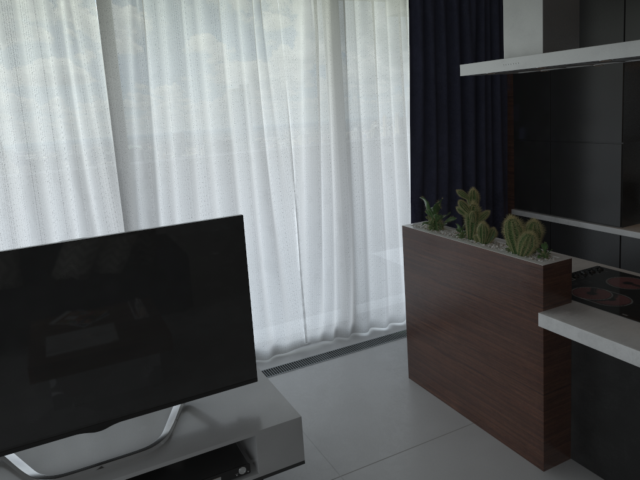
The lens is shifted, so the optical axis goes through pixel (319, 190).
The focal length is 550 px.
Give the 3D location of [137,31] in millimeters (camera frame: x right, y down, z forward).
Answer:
(-1030, -899, 3120)

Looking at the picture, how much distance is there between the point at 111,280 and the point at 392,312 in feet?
8.75

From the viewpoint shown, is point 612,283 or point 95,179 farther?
point 95,179

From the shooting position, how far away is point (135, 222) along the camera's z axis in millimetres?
3295

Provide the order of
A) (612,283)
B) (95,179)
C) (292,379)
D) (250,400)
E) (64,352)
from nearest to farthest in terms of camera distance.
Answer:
(64,352), (250,400), (612,283), (95,179), (292,379)

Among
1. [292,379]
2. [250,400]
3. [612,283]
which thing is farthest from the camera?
[292,379]

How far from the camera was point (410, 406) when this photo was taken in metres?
3.09

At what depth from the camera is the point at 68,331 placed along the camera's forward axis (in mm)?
1929

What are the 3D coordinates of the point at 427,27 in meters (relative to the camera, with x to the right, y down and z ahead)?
(0.78, -1.18, 3.99)

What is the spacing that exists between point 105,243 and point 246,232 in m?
1.70

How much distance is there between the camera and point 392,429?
2.89 metres

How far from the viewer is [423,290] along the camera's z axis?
3.15 meters

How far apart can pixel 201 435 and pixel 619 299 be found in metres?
1.85

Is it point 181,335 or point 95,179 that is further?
point 95,179

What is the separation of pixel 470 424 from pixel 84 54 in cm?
291

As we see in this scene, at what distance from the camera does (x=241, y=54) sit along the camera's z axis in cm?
348

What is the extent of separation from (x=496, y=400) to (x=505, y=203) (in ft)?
7.07

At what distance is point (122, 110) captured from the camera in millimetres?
3169

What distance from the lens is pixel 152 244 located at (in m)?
2.03

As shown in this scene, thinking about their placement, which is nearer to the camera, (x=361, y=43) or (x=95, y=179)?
(x=95, y=179)

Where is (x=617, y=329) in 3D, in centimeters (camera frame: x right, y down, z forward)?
(116, 54, 215)

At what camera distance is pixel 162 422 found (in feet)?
7.14

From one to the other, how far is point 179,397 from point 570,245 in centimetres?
307
